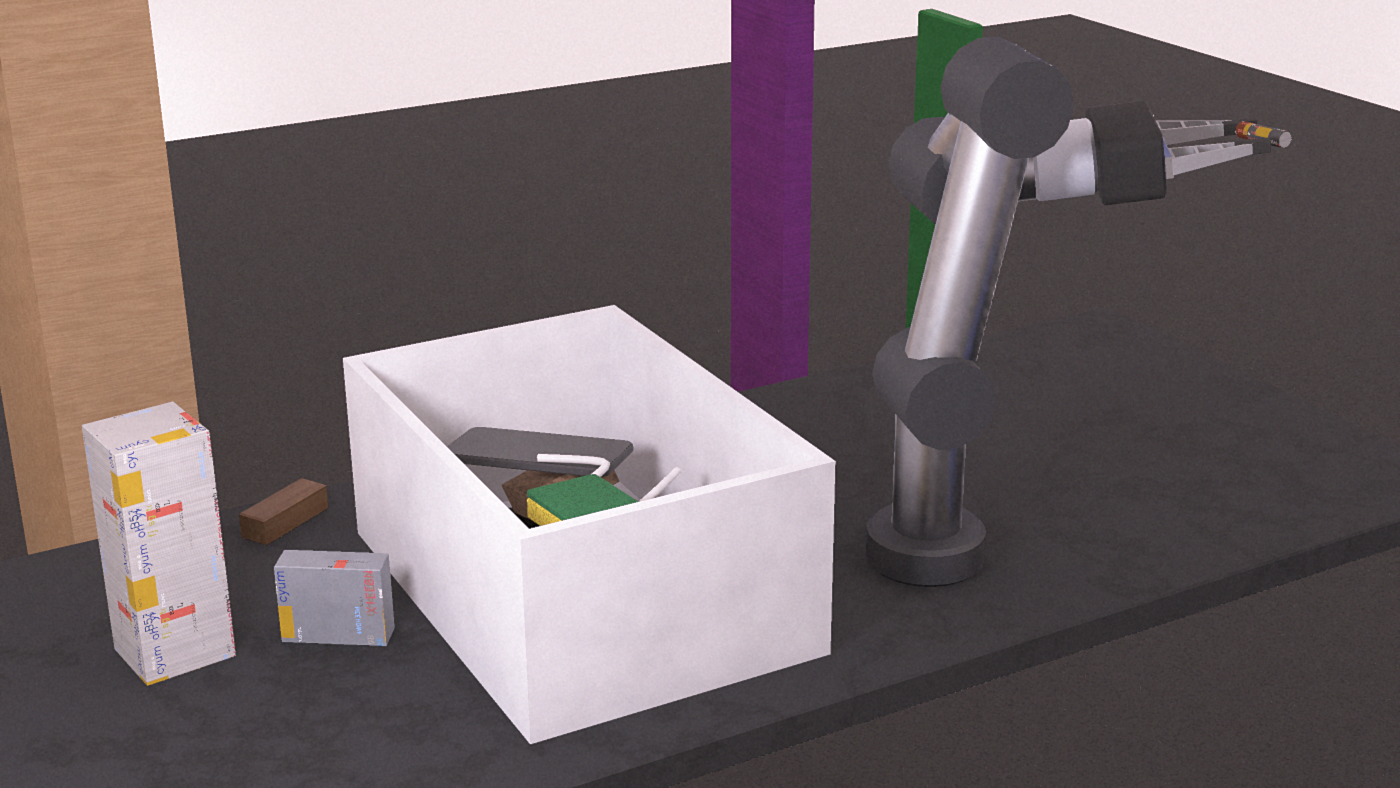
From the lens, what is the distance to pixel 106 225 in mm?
2647

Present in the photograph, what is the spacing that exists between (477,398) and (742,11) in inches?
53.15

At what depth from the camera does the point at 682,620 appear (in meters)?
1.437

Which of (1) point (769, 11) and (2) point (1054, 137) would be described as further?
(1) point (769, 11)

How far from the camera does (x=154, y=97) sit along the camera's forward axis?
103.06 inches

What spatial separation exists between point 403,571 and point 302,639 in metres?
0.111

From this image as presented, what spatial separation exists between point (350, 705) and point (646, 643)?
234 mm

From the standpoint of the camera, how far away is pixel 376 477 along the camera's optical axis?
5.341 feet

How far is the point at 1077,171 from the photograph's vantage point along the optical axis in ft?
5.165

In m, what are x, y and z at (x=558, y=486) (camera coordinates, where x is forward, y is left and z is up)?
(1.527, 0.113, -0.074)

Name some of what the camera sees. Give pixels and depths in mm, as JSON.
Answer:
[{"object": "box", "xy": [334, 597], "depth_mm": 1521}]

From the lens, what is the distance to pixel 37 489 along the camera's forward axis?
303.2 cm

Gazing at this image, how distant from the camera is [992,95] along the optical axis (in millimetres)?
1462

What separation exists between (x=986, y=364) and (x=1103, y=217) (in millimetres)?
3347

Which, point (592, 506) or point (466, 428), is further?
point (466, 428)

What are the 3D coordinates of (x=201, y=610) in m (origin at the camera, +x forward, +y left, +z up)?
(1.491, 0.388, -0.169)

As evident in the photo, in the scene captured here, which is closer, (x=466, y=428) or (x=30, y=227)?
(x=466, y=428)

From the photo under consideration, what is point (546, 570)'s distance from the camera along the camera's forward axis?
1.361 metres
